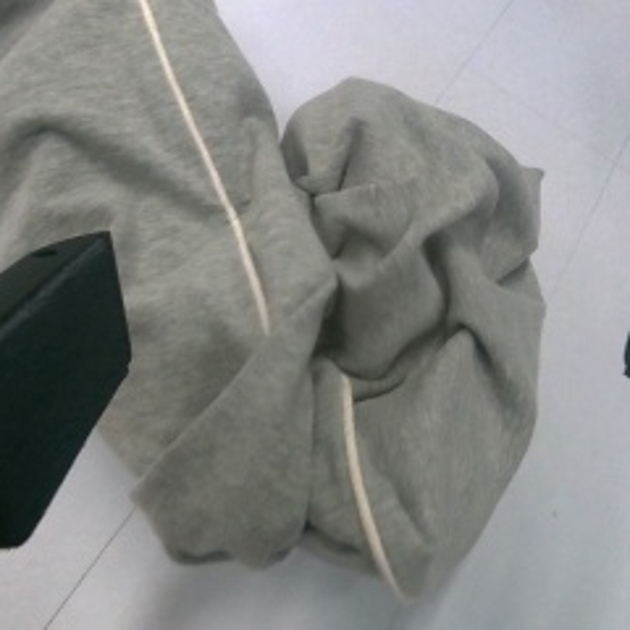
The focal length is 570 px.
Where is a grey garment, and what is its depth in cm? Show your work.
Location: (387, 203)
Endpoints: (236, 45), (236, 557)
Size in the image = 557 - 45 = 512 px
Actual size: about 14.8 cm
Distance from the camera = focal length * actual size / size in the image = 570 * 14.8 / 512 = 16.5 cm
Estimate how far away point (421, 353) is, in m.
0.179
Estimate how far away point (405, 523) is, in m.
0.126
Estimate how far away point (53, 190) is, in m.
0.151
